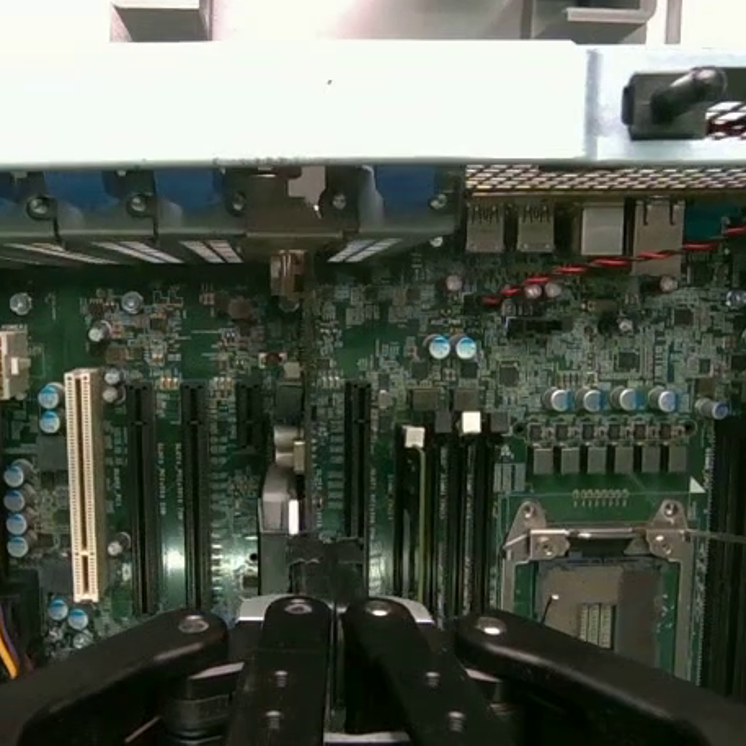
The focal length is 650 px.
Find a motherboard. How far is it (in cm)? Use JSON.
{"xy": [464, 428], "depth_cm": 22.8}
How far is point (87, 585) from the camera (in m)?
0.238
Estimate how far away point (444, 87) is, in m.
0.090
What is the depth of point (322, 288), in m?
0.243
